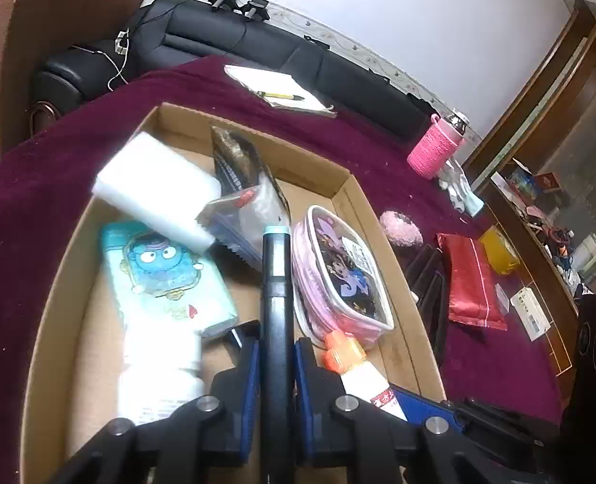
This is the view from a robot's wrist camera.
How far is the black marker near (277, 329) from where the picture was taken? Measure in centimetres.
11.4 centimetres.
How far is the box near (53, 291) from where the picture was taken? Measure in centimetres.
8.2 centimetres.
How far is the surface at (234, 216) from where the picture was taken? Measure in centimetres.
14.9 centimetres.
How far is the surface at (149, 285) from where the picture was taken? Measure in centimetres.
12.3 centimetres.
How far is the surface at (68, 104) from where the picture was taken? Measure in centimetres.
78.0 centimetres.
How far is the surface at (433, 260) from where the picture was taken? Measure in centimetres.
32.8 centimetres.
